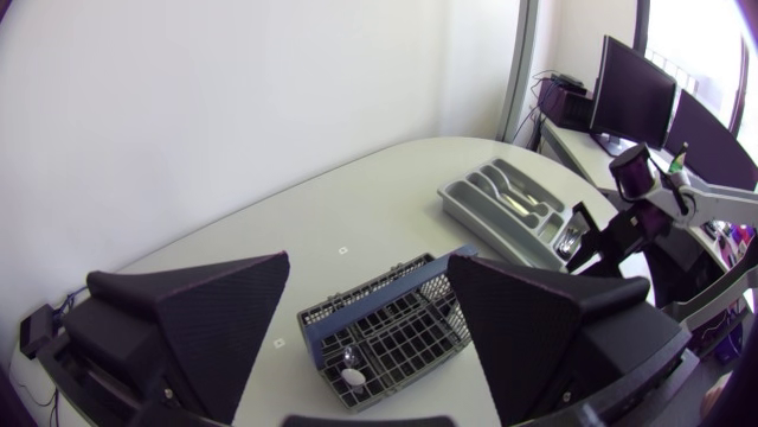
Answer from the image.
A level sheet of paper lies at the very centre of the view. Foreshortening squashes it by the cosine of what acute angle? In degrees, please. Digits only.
46
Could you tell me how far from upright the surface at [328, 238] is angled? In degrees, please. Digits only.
90
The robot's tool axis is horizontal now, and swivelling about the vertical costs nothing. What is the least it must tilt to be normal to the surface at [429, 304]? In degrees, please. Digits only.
87
